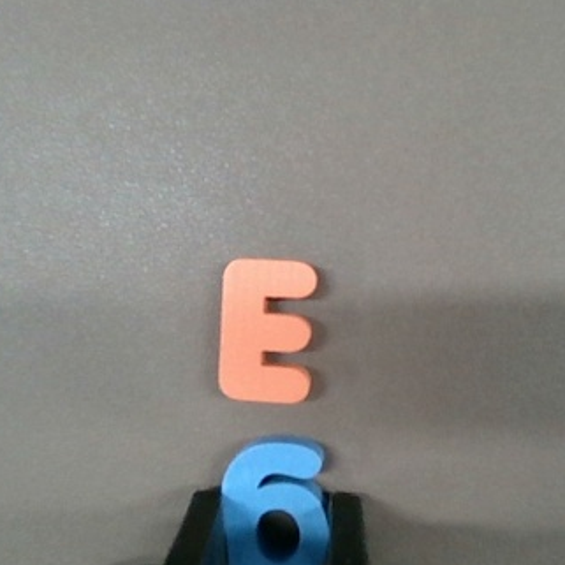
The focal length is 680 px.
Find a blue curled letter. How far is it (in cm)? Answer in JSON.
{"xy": [271, 472], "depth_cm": 15.3}
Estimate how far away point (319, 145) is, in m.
0.156
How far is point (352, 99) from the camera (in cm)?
15.5
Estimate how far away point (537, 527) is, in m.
0.156
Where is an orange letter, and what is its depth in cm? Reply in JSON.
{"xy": [252, 331], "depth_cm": 15.2}
